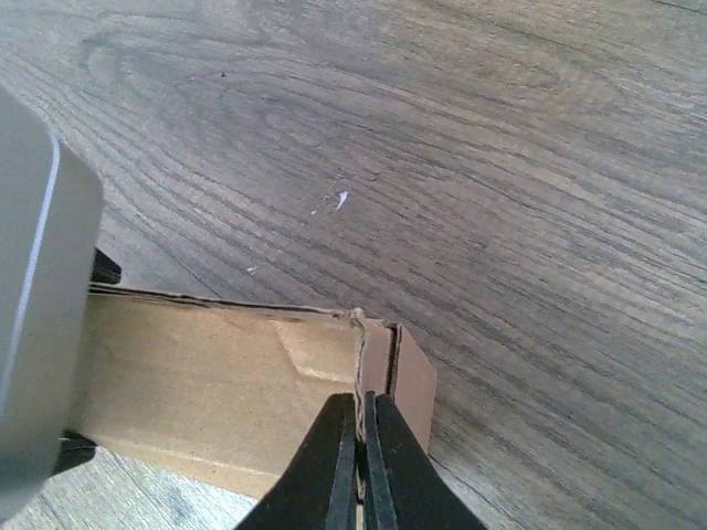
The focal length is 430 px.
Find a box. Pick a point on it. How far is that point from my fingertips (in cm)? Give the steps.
Where the fingertips would meet: pixel (358, 420), depth ≈ 9.5 cm
Box: pixel (207, 391), depth ≈ 11.5 cm
Forward = object depth - fingertip depth = 11.5 - 9.5 = 2.0 cm
Right of the fingertips ≈ -4.0 cm
Down from the fingertips ≈ 0.0 cm
Straight-line distance = √(forward² + right² + down²) = √(2.0² + (-4.0)² + 0.0²) = 4.5 cm
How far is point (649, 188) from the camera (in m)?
0.199
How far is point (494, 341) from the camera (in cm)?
19.3
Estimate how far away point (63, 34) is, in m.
0.375
